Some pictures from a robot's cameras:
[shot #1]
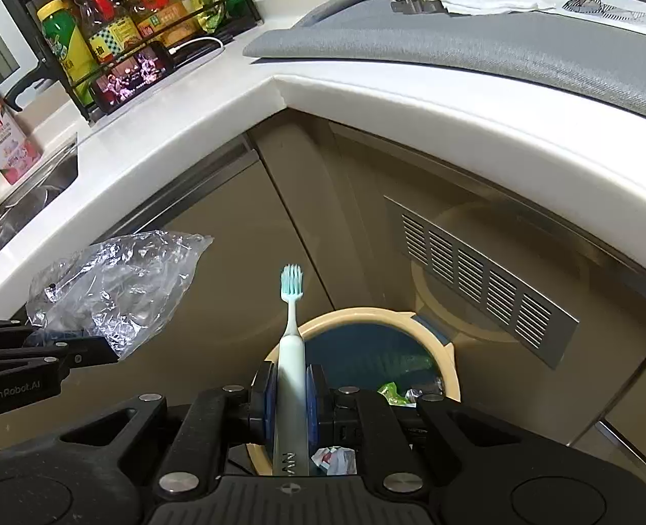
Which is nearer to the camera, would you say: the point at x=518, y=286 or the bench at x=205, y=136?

the point at x=518, y=286

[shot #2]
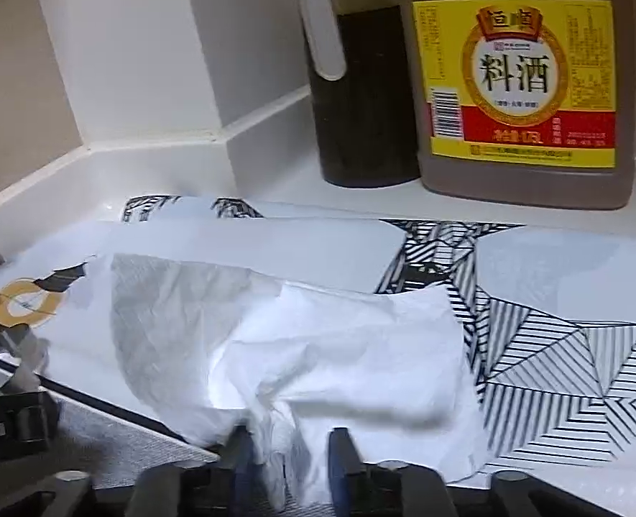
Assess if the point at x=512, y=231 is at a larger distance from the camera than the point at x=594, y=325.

yes

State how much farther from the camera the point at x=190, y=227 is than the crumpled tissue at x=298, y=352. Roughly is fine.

about 18 centimeters

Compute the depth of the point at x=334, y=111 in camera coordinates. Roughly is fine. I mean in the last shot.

about 35 centimeters

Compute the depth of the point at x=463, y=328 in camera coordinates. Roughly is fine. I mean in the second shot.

about 19 centimeters

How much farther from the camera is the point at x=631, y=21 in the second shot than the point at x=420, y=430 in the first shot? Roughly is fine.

16 centimeters

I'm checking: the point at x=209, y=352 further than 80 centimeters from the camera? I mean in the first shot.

no

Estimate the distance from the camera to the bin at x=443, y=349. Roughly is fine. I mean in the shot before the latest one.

about 46 centimeters

